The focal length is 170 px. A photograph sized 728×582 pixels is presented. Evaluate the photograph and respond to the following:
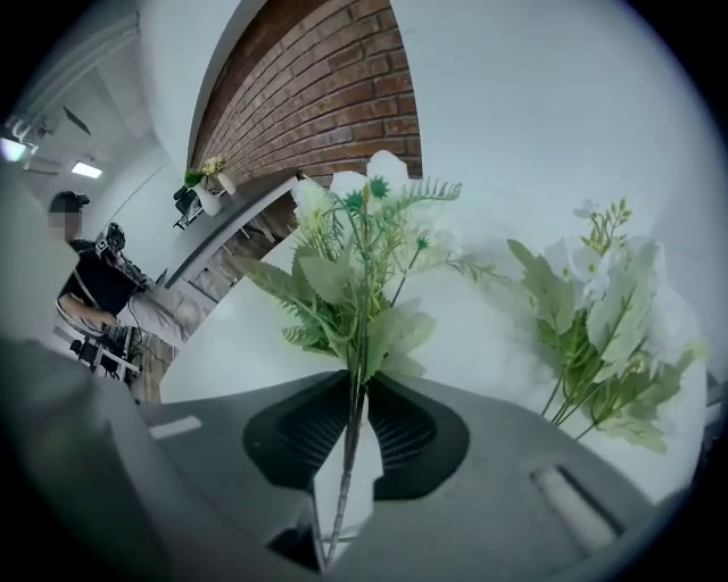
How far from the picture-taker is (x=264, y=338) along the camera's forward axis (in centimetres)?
18.4

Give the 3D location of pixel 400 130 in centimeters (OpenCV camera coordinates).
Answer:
(10.6, -41.8, 35.8)

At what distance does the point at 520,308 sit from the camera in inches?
4.81

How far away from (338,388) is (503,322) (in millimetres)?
142

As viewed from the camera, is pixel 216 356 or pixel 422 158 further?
pixel 422 158

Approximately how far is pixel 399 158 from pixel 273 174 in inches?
30.88

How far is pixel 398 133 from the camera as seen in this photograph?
1.212 ft

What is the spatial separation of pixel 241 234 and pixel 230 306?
9.205ft

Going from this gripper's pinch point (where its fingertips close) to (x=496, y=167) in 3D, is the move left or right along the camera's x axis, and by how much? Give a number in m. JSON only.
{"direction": "right", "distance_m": 0.201}

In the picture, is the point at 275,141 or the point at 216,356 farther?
the point at 275,141

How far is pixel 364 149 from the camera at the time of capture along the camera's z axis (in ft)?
1.52

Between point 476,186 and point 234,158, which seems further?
point 234,158

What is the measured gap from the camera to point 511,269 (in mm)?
142

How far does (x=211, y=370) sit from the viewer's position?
0.18 metres

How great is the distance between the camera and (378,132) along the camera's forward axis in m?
0.40

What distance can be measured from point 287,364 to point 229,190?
4.663 feet

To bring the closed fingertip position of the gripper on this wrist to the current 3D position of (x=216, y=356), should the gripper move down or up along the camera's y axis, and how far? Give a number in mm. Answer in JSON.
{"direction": "down", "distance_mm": 45}

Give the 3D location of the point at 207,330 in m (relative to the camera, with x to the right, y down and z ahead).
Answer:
(-0.252, 0.072, 0.220)

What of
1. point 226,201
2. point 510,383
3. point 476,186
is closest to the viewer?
point 510,383

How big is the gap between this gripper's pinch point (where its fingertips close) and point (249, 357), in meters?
0.15

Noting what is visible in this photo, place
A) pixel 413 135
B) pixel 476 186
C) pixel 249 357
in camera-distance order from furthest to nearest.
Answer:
pixel 413 135 > pixel 476 186 > pixel 249 357

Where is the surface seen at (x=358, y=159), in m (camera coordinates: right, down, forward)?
(-0.009, -0.431, 0.506)

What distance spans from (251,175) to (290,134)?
69.8 cm

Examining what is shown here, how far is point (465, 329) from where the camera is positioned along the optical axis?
13.0 cm

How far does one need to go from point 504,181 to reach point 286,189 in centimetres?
84.3

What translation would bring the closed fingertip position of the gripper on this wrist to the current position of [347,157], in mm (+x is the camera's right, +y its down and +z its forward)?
(-42, -509, 416)

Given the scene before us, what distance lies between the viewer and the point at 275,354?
169 mm
